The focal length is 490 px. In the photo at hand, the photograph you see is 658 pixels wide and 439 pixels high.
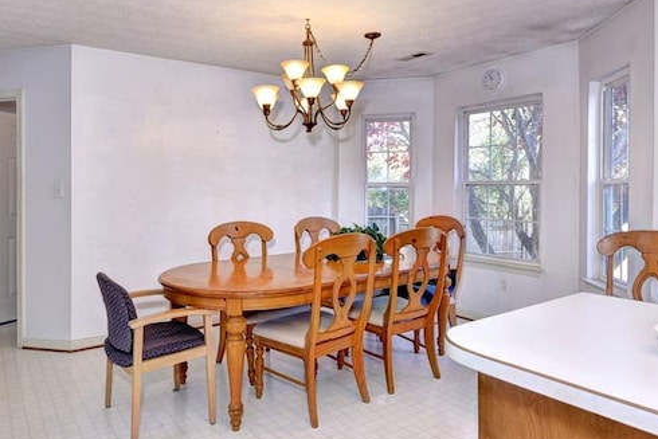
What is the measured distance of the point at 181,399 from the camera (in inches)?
111

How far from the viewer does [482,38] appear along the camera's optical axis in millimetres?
3708

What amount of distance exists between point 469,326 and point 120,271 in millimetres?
3238

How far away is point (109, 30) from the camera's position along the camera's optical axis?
3232mm

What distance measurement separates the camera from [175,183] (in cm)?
411

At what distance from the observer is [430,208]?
4969mm

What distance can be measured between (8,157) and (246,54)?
2538 mm

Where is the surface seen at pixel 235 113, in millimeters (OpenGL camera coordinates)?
(-872, 986, -4468)

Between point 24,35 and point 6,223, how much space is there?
1965 millimetres

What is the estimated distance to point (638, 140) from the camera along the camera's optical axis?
3079 mm

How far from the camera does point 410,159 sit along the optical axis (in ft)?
16.6

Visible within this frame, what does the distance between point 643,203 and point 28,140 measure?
4256mm

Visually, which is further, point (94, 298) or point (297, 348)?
point (94, 298)

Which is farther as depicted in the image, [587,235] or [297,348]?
[587,235]

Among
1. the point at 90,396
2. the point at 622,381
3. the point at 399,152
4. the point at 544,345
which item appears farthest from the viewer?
the point at 399,152

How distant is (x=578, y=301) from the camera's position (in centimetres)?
168

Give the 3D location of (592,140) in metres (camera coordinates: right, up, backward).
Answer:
(1.92, 0.58, -3.74)

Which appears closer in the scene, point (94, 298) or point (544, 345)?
point (544, 345)

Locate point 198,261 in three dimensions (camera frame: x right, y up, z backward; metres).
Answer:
(-1.17, -0.37, -4.26)

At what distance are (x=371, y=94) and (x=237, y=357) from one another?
3411 mm

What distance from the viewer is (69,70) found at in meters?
3.53

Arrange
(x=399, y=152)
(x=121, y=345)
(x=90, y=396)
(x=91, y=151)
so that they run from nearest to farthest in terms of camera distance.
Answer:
(x=121, y=345) < (x=90, y=396) < (x=91, y=151) < (x=399, y=152)

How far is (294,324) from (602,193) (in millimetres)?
2513
